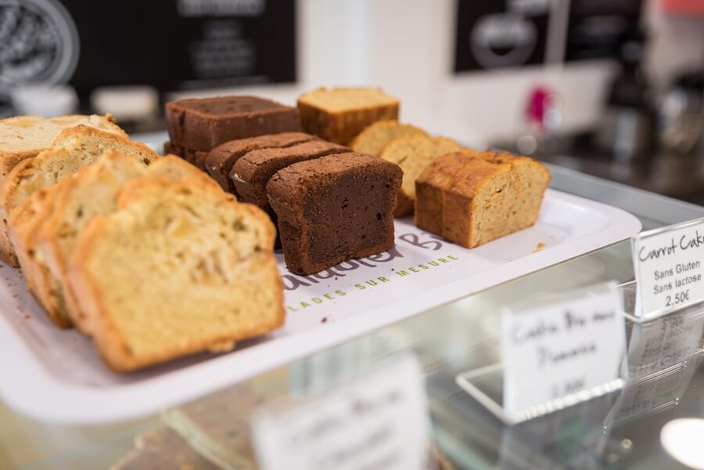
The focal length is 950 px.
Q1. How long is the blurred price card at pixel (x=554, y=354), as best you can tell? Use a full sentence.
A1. The object referred to as the blurred price card at pixel (x=554, y=354) is roughly 0.077 meters long.

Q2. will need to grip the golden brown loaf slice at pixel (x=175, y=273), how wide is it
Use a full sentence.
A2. To grasp the golden brown loaf slice at pixel (x=175, y=273), the gripper must open about 0.093 meters.

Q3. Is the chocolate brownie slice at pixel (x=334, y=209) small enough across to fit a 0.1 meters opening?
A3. yes

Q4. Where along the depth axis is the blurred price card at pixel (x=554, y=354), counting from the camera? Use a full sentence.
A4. The distance from the camera to the blurred price card at pixel (x=554, y=354) comes out to 0.420 meters.

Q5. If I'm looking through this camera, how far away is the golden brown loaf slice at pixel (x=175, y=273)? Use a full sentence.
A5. Along the camera's viewing axis, the golden brown loaf slice at pixel (x=175, y=273) is 0.438 meters out.

